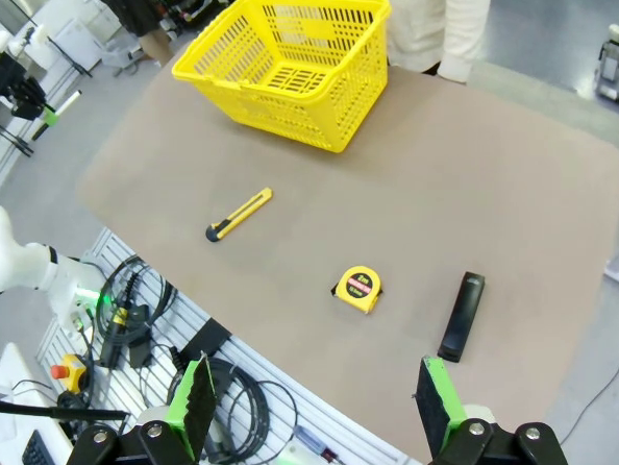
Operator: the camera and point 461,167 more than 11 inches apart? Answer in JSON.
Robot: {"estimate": true}
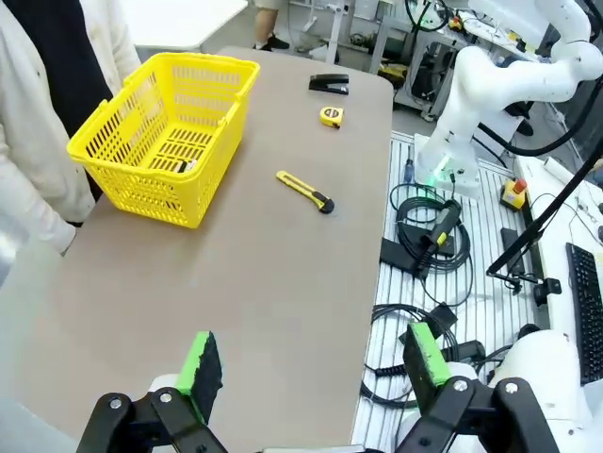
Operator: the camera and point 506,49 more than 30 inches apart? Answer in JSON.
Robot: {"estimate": true}
